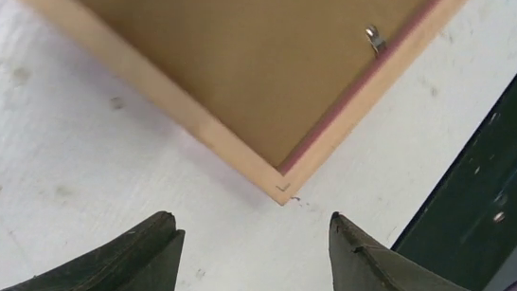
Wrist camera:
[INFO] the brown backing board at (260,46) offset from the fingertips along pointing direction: 122 millimeters
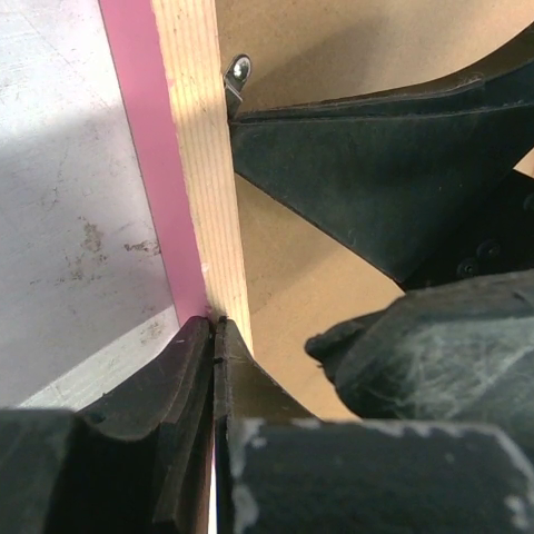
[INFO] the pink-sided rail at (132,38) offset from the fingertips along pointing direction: 21 millimeters
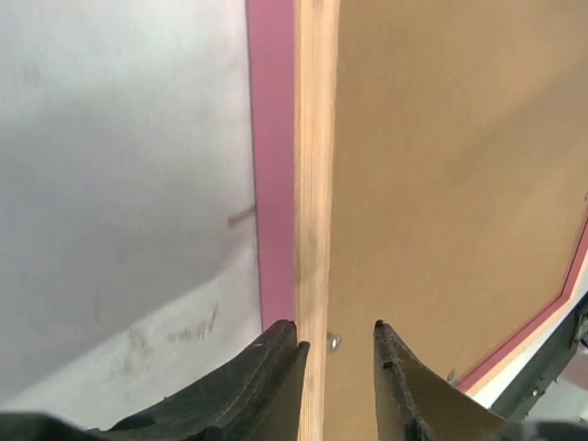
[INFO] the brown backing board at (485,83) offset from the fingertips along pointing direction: 125 millimeters
